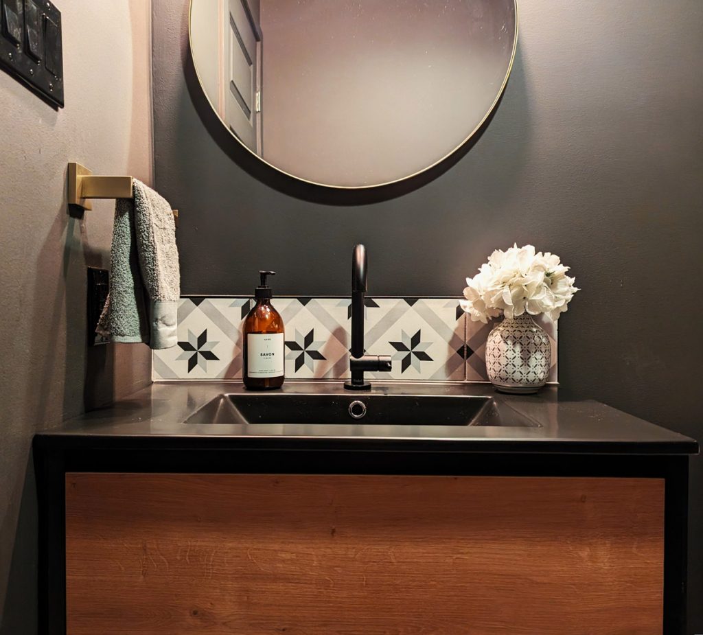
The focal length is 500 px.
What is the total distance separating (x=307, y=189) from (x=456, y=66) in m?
0.44

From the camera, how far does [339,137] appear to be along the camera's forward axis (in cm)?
118

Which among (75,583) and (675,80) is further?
(675,80)

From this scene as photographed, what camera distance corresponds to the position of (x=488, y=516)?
0.68 meters

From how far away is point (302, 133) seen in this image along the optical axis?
1181 millimetres

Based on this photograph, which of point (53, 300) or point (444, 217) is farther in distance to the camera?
point (444, 217)

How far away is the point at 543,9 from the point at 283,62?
620mm

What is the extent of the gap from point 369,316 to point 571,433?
1.85 ft

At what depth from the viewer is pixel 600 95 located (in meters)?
1.18

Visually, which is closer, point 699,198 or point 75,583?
point 75,583

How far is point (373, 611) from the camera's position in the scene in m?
0.67

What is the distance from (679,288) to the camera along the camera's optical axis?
118 cm

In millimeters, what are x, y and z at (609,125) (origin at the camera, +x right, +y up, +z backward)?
(607, 449, -1180)

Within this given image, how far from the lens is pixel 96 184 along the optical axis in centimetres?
80

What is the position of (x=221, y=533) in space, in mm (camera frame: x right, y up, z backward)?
(-176, -293, -682)

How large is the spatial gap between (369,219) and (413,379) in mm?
393

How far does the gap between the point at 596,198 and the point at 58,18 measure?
1117 millimetres

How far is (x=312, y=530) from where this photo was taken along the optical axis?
68 centimetres

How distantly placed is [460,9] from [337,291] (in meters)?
0.70

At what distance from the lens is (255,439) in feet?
2.24

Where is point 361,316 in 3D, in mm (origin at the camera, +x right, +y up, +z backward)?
(21, 3, -1042)
